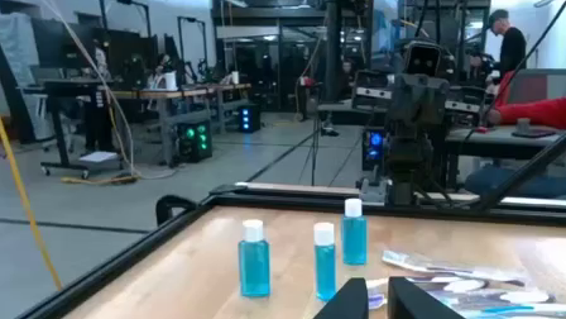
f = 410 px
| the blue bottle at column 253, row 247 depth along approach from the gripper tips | 32.8 cm |
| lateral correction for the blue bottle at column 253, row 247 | left |
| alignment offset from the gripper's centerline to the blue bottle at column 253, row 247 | 10.6 cm to the left and 13.3 cm down |
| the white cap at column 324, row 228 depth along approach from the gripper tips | 32.6 cm |
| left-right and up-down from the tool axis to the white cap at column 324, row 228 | 2.5 cm to the left and 10.9 cm down |
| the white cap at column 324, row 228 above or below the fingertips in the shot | above |
